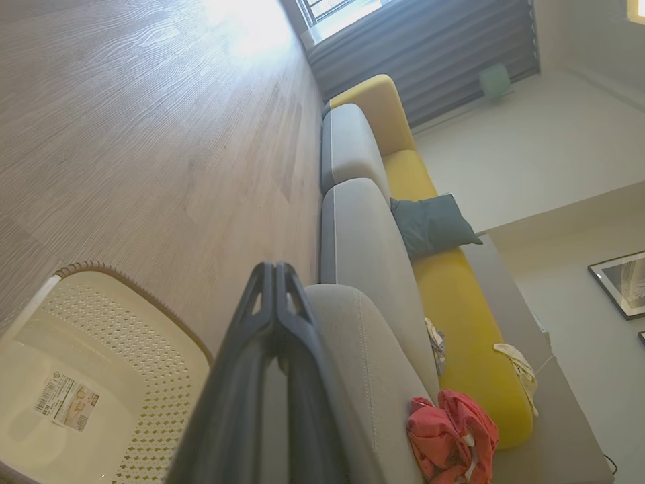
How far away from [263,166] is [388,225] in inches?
25.75

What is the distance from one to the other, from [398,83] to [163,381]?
3471 mm

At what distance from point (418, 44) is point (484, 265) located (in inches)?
86.91

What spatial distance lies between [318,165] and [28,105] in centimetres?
173.8

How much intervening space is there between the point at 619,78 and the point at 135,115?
134.56 inches

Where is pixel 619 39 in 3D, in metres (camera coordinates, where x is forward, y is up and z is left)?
(2.428, 1.450, -2.128)

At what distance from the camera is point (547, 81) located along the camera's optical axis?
3107 mm

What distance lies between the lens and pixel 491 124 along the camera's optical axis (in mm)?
3056

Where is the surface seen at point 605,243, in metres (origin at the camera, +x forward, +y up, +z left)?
(2.164, -0.009, -1.729)

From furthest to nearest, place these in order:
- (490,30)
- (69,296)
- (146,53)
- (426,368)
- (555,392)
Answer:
(490,30), (555,392), (426,368), (146,53), (69,296)

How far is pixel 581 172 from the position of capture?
7.544 feet

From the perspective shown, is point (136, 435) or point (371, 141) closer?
point (136, 435)

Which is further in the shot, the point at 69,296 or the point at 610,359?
the point at 610,359

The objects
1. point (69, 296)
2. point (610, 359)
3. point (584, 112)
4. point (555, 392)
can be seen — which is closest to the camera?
point (69, 296)

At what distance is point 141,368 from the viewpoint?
511 mm

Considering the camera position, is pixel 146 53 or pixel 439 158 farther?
pixel 439 158

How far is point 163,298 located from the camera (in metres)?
0.63

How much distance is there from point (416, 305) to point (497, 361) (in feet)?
1.40

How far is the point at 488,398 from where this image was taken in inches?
53.89

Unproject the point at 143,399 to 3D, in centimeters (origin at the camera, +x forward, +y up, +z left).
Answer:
(51.0, -25.8, 29.1)

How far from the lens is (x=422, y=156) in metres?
3.20

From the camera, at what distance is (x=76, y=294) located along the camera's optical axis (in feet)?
1.31

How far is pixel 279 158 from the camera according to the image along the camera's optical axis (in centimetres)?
151.3
